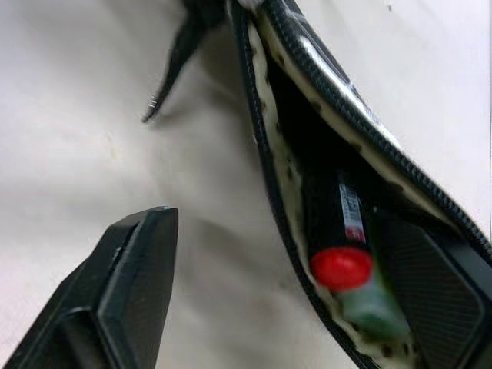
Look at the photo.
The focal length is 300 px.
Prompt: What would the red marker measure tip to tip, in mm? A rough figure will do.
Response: It's 35 mm long.

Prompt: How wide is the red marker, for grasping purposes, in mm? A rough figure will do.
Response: Around 17 mm, I'd say.

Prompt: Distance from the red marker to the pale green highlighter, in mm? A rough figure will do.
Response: ~20 mm

